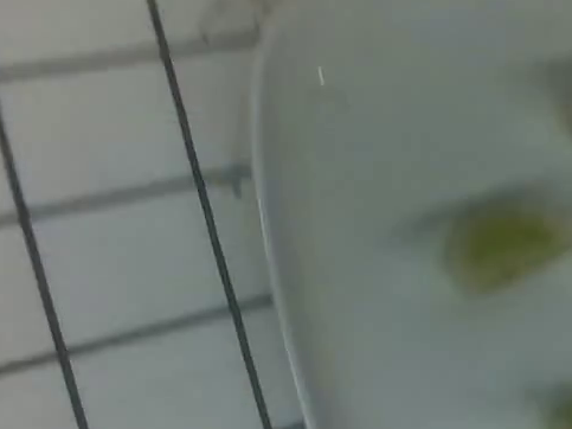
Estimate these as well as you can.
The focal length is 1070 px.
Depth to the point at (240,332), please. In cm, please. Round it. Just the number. 30
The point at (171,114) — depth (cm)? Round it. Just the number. 30
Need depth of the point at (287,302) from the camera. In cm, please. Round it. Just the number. 29
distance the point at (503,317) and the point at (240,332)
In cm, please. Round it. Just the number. 8
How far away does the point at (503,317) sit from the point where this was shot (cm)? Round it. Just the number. 32
